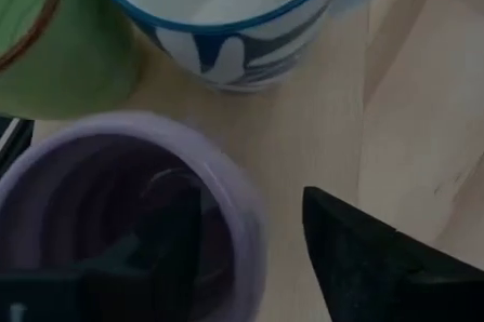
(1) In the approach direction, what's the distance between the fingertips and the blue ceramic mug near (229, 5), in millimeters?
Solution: 118 mm in the pointing direction.
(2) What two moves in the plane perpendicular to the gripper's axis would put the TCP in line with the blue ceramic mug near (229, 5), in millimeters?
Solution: The gripper should go 9 mm left and 62 mm up.
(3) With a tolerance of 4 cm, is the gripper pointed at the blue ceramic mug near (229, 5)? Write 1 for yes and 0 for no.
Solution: 0
